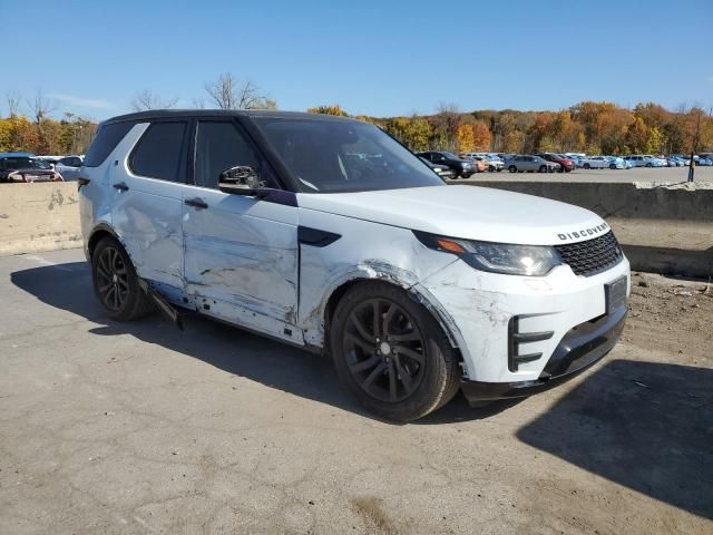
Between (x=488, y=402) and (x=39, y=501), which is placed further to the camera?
(x=488, y=402)

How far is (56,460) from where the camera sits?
9.90 ft

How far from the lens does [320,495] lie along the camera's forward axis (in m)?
2.73

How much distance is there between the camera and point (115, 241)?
5.21m

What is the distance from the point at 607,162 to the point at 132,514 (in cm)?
7393

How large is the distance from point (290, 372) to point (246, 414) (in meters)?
0.71

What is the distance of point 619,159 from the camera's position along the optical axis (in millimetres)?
70250

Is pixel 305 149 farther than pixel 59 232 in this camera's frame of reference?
No

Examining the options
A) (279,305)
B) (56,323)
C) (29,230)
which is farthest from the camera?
(29,230)

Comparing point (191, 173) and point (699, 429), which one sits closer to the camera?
point (699, 429)

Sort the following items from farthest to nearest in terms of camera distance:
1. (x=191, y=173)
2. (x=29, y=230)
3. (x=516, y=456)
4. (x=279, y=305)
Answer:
(x=29, y=230) → (x=191, y=173) → (x=279, y=305) → (x=516, y=456)

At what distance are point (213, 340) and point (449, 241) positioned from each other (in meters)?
2.63

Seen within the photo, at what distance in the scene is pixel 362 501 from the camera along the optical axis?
8.82 feet

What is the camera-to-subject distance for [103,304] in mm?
5496

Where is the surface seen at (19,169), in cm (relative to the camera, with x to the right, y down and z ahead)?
(-1305, -378, 2281)

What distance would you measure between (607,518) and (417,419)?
3.89 ft

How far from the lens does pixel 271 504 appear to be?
8.69 ft

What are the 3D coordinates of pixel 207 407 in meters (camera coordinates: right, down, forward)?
(-0.93, 0.87, 3.66)

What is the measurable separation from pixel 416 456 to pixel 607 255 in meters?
1.64

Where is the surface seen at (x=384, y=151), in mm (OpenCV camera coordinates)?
(225, -923, 4672)

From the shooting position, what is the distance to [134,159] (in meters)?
5.07

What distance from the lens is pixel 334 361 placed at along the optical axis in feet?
12.0

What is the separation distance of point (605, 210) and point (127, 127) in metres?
5.58
